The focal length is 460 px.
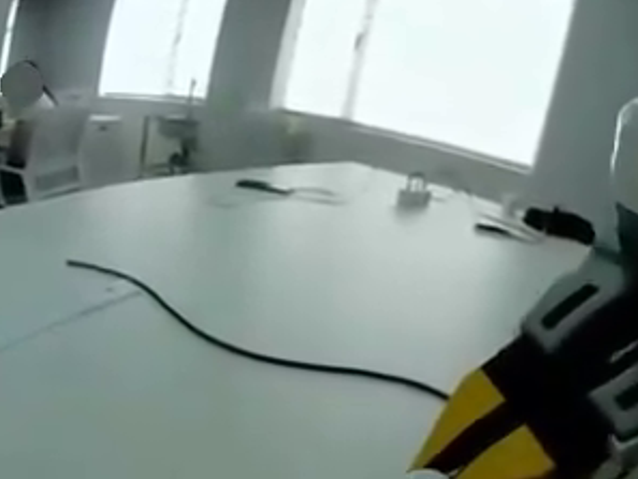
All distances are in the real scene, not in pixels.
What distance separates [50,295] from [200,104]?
338.0cm

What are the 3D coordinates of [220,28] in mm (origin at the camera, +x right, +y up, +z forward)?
(-864, 1723, 3396)

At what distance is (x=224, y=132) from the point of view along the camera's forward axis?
1889 mm

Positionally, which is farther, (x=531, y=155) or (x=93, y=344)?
(x=531, y=155)

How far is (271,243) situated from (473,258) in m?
0.47

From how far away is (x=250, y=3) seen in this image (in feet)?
10.48

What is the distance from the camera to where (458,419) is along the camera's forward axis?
0.15m

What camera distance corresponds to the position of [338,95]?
2910 millimetres

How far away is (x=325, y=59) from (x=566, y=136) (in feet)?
5.38

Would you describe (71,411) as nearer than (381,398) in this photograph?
Yes

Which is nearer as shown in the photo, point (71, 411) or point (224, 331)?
point (71, 411)

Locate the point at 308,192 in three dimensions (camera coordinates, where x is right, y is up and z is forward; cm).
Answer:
(-3.5, 14.6, 140.6)

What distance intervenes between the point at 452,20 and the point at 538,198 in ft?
3.82

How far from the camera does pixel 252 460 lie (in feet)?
1.13

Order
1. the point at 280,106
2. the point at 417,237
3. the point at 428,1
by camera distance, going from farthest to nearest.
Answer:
1. the point at 280,106
2. the point at 428,1
3. the point at 417,237

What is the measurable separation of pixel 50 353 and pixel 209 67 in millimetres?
3487

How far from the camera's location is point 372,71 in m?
2.73

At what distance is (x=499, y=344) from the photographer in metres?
0.60

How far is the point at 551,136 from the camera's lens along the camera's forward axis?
6.884 feet

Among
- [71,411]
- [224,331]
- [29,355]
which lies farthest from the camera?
[224,331]

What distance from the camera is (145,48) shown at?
4.08 meters

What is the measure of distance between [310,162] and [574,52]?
70.20 inches

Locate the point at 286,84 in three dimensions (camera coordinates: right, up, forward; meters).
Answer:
(-0.264, 1.112, 3.156)
